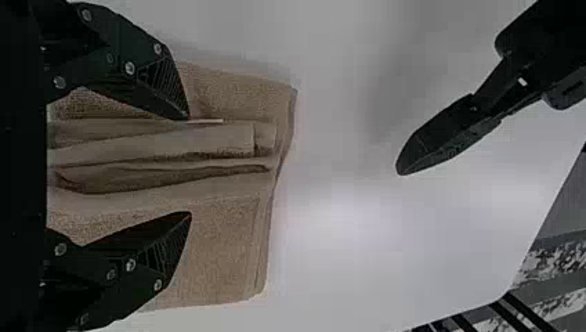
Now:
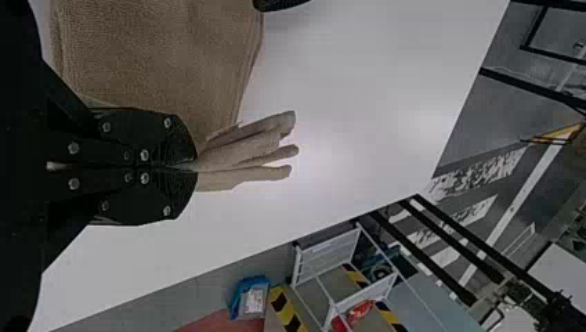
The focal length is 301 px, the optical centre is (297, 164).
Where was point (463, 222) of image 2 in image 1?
[552, 313]
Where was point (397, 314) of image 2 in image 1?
out of view
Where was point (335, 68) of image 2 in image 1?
[387, 165]
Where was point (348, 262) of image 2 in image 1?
out of view
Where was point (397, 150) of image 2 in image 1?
[465, 253]
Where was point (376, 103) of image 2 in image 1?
[439, 201]
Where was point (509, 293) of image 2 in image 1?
out of view
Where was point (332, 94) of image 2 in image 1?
[383, 194]
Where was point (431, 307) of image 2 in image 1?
out of view
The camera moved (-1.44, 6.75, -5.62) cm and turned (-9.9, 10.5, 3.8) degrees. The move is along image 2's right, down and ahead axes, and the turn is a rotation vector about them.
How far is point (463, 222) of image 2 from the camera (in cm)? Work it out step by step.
Same point in image 1: (552, 313)
Lens distortion: small
Corrected for the turn = (552, 313) rotated by (9.9, -10.5, -3.8) degrees = (464, 227)
Shift in y = 227 − 222 = 5 px, too small to triangulate
Depth by eye ≈ 381.4 cm
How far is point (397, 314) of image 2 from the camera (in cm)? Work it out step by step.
Same point in image 1: out of view, so can't triangulate
Depth by eye ≈ 212.9 cm
